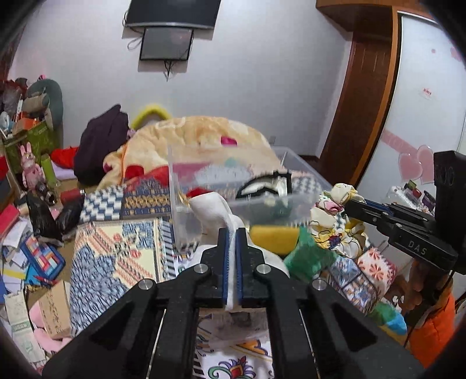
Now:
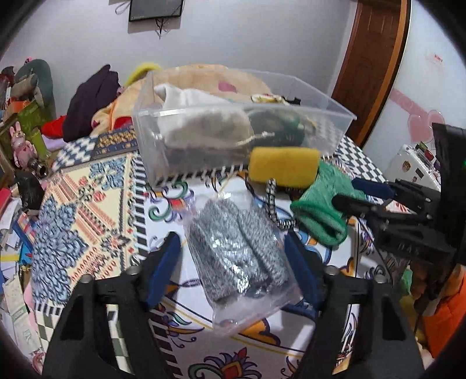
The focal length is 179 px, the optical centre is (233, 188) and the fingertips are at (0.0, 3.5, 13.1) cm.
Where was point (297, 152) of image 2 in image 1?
[283, 229]
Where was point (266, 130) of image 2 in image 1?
[264, 206]
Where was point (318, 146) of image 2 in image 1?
[303, 212]
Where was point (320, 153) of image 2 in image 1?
[305, 219]
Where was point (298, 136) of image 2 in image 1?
[287, 210]
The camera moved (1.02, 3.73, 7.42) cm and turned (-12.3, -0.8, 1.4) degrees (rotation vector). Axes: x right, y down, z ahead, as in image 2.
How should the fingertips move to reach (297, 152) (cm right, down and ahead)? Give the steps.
Match in image 1: (283, 229)
Lens distortion: too large to triangulate
Depth by eye ≈ 15.3 cm
Right of the camera ≈ 5.8 cm
Down from the camera ≈ -3.2 cm
From the fingertips = (right, down, depth) - fingertips = (5.8, -3.2, 15.3) - (0.0, 3.5, 13.1) = (5.8, -6.7, 2.2) cm
Between the fingers? no
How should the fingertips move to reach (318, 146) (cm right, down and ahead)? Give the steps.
Match in image 1: (303, 212)
Lens distortion: too large to triangulate
Depth by eye ≈ 21.2 cm
Right of the camera ≈ 11.1 cm
Down from the camera ≈ -5.5 cm
From the fingertips = (right, down, depth) - fingertips = (11.1, -5.5, 21.2) - (0.0, 3.5, 13.1) = (11.1, -9.0, 8.1) cm
Between the fingers? no
